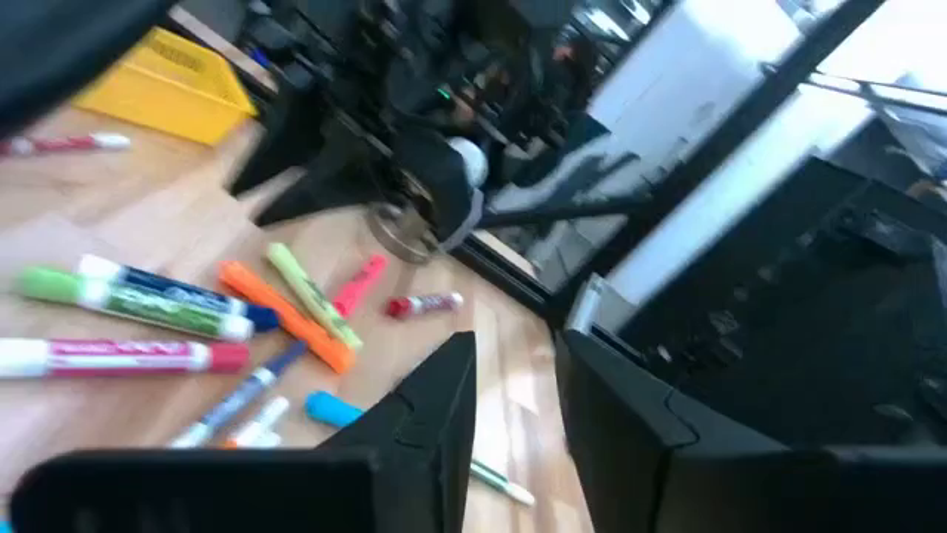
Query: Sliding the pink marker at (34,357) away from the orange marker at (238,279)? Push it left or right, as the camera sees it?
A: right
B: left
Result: B
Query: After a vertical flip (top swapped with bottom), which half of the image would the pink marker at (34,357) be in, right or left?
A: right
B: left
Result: B
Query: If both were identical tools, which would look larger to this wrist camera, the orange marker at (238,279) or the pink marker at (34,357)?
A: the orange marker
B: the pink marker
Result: B
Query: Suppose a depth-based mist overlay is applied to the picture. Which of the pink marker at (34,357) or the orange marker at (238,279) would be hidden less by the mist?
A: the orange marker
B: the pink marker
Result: B
